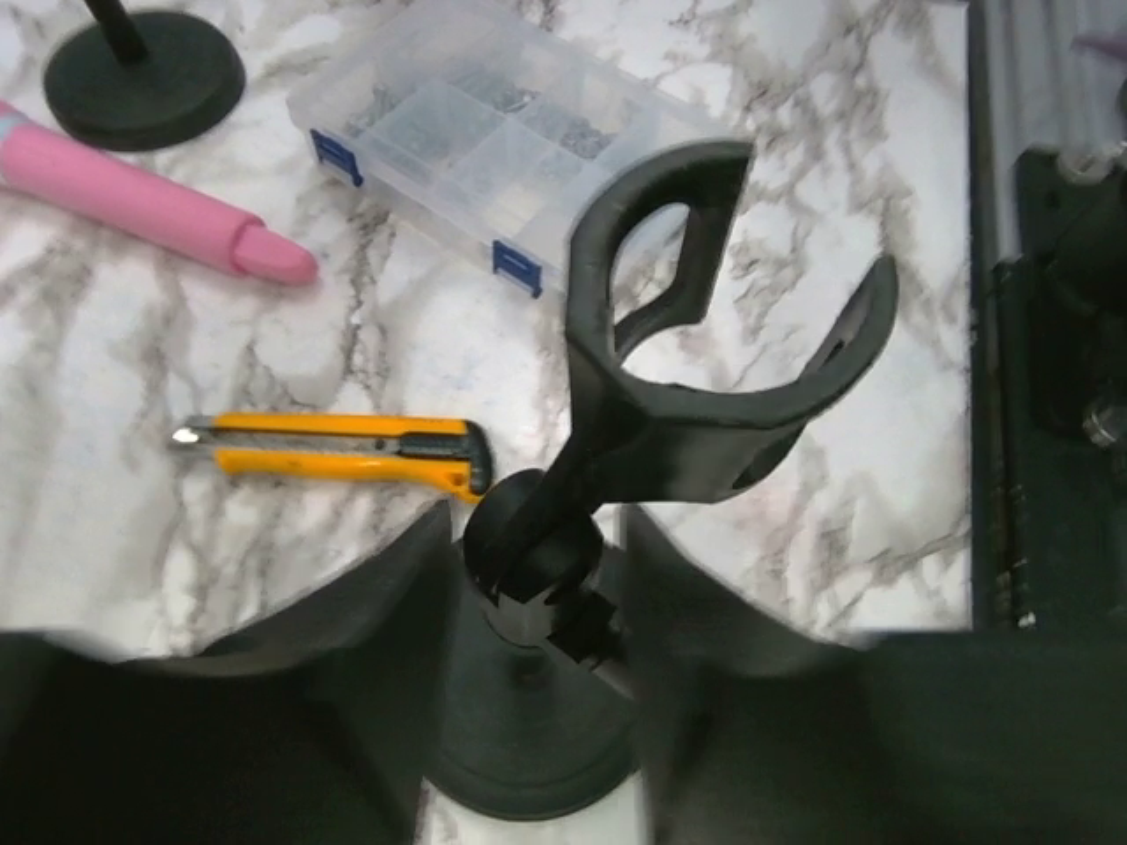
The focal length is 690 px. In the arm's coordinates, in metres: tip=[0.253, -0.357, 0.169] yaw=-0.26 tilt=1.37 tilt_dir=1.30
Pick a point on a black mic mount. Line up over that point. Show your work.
Black mic mount: pixel (701, 432)
Where the gripper would land: (538, 518)
Offset right in the image ≈ 0.018 m
Offset up in the image ≈ -0.018 m, after correcting for the viewing angle (in raw pixels, the point is above the landing spot)
Image right, in the arm's axes = (cos(yaw), sin(yaw)) = (cos(-0.26), sin(-0.26)) = (0.966, -0.257)
Image up, in the arm's axes = (-sin(yaw), cos(yaw)) = (0.257, 0.966)
Move = offset right × image right + offset up × image up = 0.018 × (0.966, -0.257) + (-0.018) × (0.257, 0.966) = (0.013, -0.022) m
Target = tip + move = (0.253, -0.357) + (0.013, -0.022) = (0.266, -0.379) m
Distance to move = √(0.013² + (-0.022)²) = 0.026 m
Lined up before moving (within 0.02 m)? 0.026 ≥ 0.02, so no
